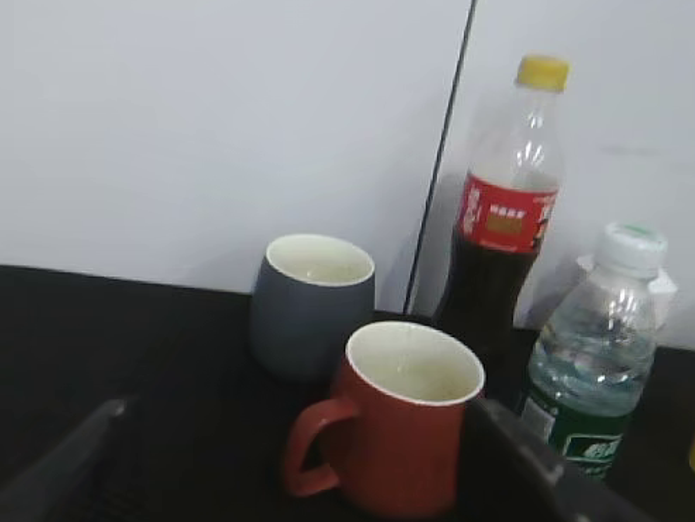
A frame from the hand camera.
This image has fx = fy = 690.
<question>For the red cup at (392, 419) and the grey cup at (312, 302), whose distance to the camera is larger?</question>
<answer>My answer is the grey cup.</answer>
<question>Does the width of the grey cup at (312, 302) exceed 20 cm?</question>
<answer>No</answer>
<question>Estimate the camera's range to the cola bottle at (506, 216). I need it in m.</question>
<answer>0.466 m, roughly.</answer>
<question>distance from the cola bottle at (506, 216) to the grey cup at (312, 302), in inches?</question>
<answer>Roughly 5.6 in.</answer>
